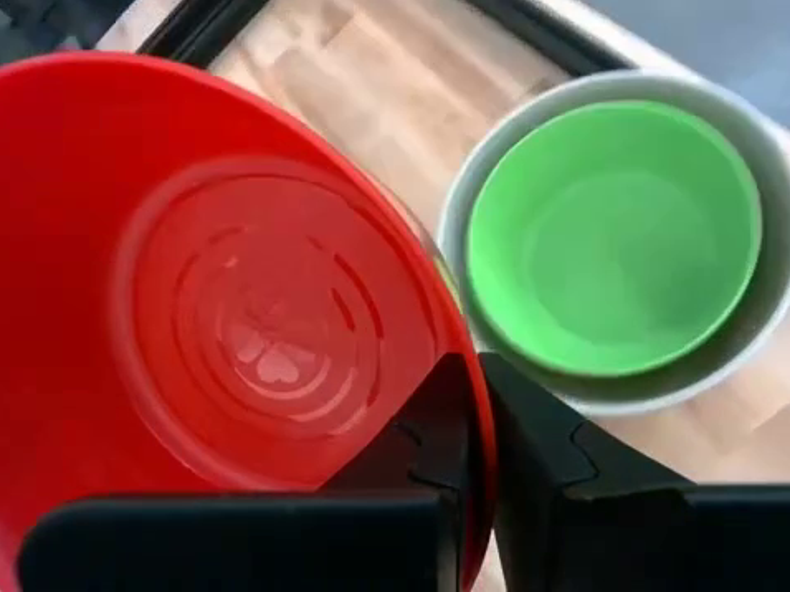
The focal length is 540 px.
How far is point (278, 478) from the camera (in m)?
0.141
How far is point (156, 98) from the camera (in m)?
0.106
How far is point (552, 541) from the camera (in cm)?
6.3
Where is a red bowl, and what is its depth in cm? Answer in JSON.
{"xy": [185, 319], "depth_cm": 13.9}
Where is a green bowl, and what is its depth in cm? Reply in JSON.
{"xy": [615, 235], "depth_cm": 27.3}
